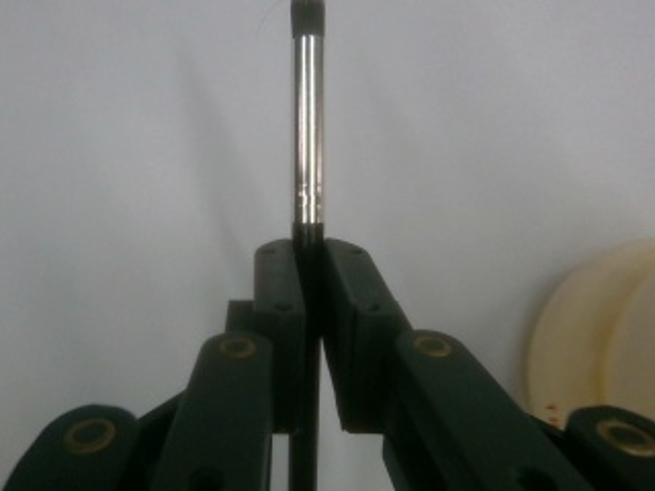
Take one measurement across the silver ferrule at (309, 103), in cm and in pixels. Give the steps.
True span ≈ 3.6 cm
Opposite edges: (309, 35), (309, 224)
Apparent span = 224 − 35 = 189 px
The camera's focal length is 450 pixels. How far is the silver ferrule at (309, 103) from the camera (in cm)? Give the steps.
Distance = focal length × true span ÷ apparent span = 450 × 3.6 ÷ 189 = 8.6 cm
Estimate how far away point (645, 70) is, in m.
0.18
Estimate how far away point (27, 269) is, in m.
0.15
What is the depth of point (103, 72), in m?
0.16
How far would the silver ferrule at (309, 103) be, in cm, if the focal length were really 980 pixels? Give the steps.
Distance = focal length × true span ÷ apparent span = 980 × 3.6 ÷ 189 = 18.7 cm
